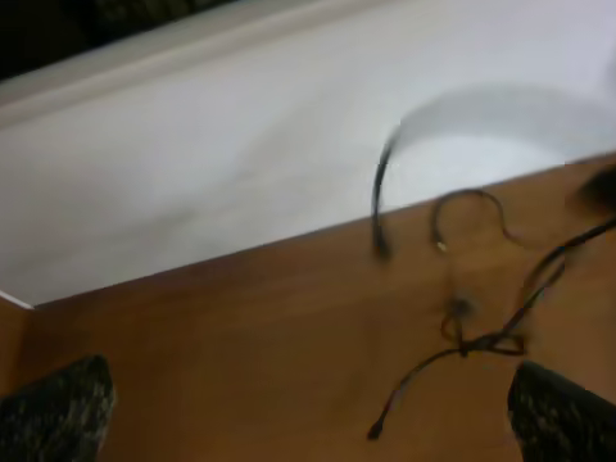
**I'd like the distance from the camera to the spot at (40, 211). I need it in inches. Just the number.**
23.8

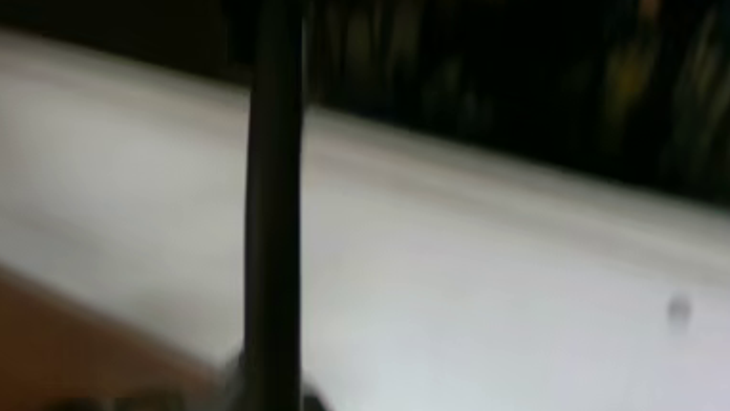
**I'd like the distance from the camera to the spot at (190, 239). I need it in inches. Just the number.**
28.1

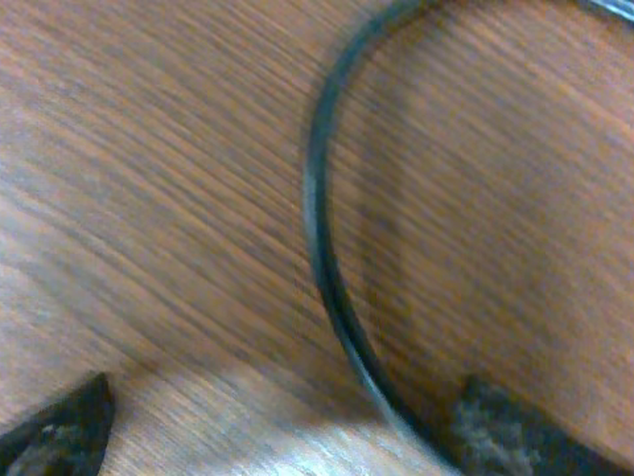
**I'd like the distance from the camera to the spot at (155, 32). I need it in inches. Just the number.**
3.8

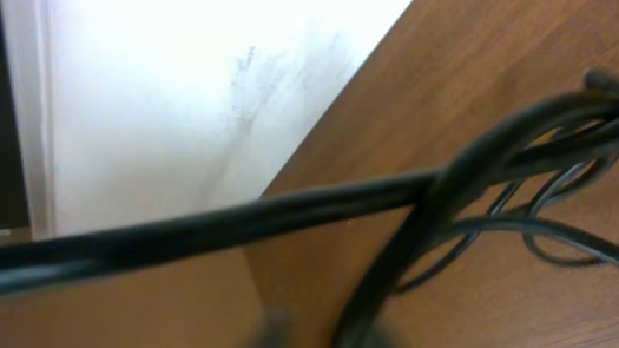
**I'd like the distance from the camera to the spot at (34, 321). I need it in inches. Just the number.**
25.7

